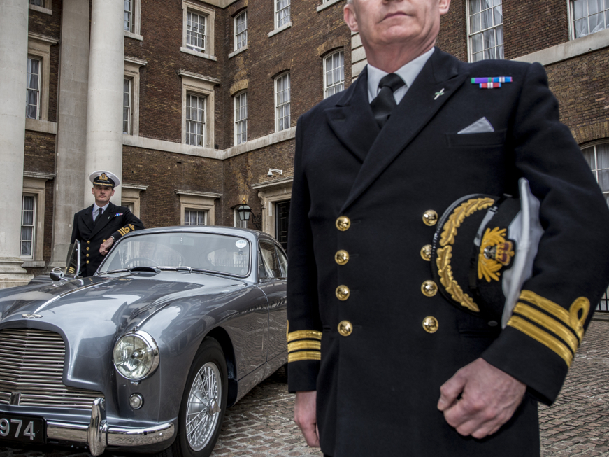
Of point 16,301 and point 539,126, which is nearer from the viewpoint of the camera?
point 539,126

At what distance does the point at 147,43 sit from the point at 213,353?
17.5m

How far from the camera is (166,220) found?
59.9 feet

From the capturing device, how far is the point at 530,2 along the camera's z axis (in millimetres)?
12438

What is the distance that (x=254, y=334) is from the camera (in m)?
4.05

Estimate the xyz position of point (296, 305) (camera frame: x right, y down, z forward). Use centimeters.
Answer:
(-2, 21, 145)

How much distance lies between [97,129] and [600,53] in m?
12.3

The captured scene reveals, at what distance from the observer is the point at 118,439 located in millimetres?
2655

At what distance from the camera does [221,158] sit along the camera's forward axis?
20065mm

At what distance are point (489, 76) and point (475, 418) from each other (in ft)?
2.38

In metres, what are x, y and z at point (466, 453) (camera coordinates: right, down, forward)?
(0.31, 0.43, 1.05)

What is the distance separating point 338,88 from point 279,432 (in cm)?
1385

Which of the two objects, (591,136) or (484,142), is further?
(591,136)

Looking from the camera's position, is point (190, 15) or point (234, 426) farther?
point (190, 15)

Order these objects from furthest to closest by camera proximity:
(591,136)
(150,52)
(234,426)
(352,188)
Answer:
(150,52) → (591,136) → (234,426) → (352,188)

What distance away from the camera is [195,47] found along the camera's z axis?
20.1 m

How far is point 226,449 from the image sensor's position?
3543 millimetres

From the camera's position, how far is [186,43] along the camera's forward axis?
64.7 feet

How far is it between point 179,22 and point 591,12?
1360 centimetres

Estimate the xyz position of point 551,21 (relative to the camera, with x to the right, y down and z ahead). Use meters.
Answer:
(5.43, -4.58, 12.10)

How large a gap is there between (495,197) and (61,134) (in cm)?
1737

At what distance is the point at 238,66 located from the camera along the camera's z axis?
2003 centimetres

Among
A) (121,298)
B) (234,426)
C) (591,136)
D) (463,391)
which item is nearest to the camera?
(463,391)
